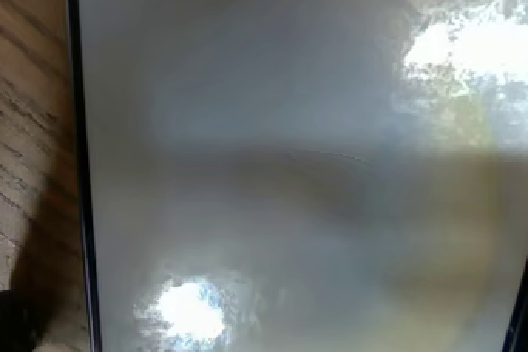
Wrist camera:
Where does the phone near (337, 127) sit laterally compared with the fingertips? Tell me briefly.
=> Roughly 1.1 cm to the right for the phone near (337, 127).
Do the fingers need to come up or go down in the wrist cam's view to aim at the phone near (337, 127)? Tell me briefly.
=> Should be up.
